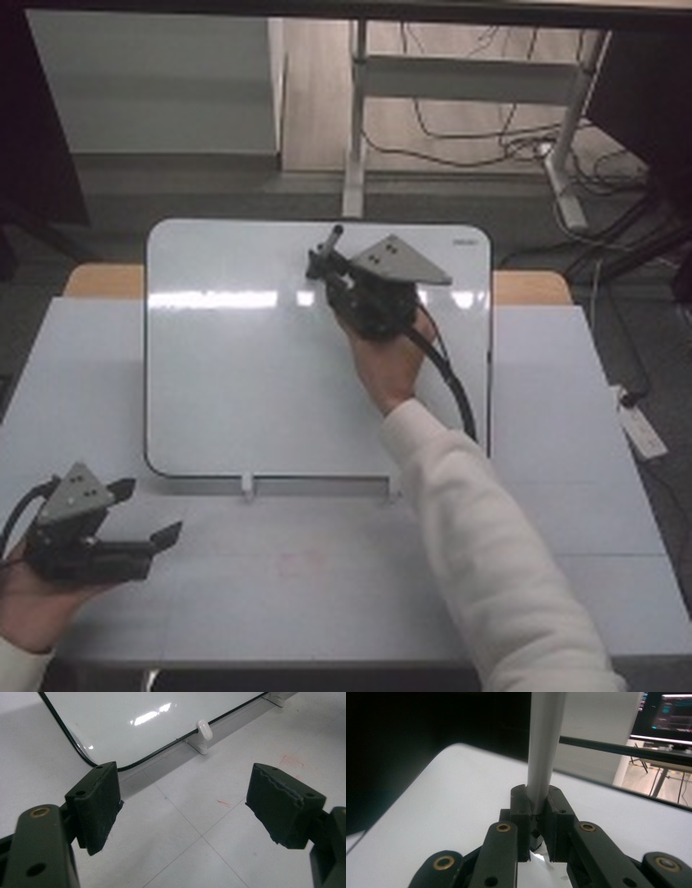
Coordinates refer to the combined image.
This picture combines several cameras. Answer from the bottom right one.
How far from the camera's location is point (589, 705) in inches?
52.78

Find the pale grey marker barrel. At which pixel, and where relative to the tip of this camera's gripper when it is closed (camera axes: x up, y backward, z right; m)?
[543,744], offset (0.024, 0.042, 0.001)

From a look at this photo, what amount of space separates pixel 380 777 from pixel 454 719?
0.547 m

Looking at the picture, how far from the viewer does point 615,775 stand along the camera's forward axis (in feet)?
4.596

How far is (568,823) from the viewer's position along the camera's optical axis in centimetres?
7.6

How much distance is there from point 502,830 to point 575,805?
8.4 cm

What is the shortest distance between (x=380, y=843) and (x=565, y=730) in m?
1.512

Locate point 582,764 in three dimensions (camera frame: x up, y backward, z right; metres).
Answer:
(0.217, -1.506, 0.540)

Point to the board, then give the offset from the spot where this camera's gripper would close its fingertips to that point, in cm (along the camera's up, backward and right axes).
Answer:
(448, 798), offset (-0.3, -8.0, -8.5)

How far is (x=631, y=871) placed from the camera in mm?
50

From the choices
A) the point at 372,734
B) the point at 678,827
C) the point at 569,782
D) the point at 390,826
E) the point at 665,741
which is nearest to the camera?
the point at 678,827

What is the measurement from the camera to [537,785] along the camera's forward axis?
86 millimetres

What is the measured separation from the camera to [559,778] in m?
0.155

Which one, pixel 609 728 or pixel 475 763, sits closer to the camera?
pixel 475 763

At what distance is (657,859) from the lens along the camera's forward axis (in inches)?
2.27

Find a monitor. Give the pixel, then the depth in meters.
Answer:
(667, 716), 1.146 meters

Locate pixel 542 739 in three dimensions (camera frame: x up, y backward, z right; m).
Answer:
(0.020, -0.069, 0.009)

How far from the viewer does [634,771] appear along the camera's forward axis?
312.2 centimetres

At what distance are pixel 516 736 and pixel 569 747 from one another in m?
0.500

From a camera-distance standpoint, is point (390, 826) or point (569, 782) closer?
point (569, 782)
